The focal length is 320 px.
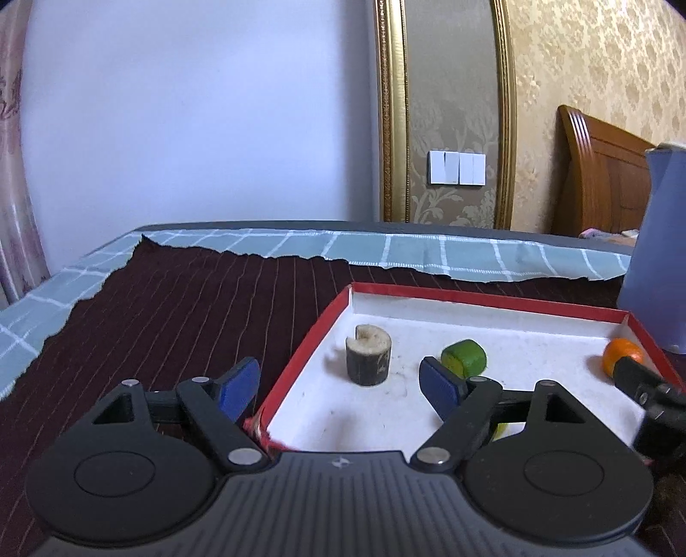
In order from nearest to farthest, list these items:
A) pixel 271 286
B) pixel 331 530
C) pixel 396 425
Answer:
pixel 331 530
pixel 396 425
pixel 271 286

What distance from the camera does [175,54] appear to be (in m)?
0.675

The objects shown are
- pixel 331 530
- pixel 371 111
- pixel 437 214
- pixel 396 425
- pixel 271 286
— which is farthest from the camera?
pixel 437 214

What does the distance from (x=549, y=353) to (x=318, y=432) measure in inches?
8.55

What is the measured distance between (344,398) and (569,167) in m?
1.134

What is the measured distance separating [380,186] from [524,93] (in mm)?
586

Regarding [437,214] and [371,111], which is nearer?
[371,111]

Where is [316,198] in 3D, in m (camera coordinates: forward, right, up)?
(0.900, -0.069, 0.248)

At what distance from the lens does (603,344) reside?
24.6cm

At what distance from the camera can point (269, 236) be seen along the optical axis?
57.8cm

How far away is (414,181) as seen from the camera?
80.7 cm

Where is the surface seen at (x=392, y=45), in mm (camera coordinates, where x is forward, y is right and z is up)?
(630, 130, 594)

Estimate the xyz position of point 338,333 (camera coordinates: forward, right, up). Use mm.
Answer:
(285, -2, -44)

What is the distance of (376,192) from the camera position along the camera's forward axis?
33.95 inches

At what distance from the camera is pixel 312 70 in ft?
2.422

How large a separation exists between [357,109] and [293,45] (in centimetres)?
26.7

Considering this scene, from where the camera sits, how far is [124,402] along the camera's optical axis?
3.04 inches

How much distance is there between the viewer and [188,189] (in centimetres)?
85.8

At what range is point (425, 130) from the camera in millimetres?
752

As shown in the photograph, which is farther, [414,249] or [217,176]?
[217,176]

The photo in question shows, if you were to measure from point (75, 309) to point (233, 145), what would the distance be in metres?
0.649

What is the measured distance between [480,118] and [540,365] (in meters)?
0.765
